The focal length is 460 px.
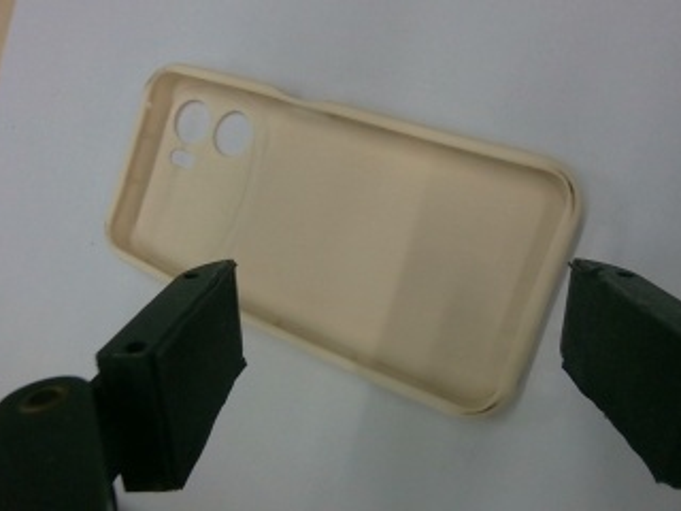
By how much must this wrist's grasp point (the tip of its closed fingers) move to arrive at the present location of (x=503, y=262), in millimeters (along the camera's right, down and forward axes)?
(35, -5, 28)

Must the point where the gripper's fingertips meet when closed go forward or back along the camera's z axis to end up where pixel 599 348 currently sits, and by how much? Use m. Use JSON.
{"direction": "back", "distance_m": 0.034}

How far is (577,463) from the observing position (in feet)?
0.430

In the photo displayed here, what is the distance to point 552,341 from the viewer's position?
0.135 metres

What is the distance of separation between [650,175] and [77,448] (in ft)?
0.478

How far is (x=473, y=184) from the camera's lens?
14.5cm

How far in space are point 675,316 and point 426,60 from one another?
0.117 metres

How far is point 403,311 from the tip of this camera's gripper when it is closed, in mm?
41

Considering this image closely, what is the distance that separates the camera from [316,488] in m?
0.164

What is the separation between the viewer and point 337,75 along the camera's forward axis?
16.6cm

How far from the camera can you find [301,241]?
168 millimetres

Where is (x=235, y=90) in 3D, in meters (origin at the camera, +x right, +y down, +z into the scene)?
(-0.041, -0.064, 0.183)

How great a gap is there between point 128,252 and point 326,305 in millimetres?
90

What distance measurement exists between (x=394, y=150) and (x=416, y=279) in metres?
0.045

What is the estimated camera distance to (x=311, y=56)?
171 mm

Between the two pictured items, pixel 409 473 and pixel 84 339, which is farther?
pixel 84 339

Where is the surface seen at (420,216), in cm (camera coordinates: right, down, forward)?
(2.7, -1.3, 15.1)

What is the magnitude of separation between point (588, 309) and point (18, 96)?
0.272 metres

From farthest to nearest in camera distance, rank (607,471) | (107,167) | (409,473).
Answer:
1. (107,167)
2. (409,473)
3. (607,471)

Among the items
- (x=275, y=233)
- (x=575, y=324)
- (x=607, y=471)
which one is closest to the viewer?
(x=575, y=324)

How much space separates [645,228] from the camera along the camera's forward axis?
126 millimetres

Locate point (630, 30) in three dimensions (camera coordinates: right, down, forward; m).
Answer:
(0.085, -0.066, 0.129)

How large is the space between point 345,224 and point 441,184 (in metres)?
0.036

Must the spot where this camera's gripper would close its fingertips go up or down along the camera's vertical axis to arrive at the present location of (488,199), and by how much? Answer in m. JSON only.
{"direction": "up", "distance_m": 0.025}

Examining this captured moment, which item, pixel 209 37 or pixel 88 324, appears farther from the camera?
pixel 88 324

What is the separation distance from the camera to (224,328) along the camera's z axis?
0.086m

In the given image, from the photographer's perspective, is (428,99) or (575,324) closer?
(575,324)
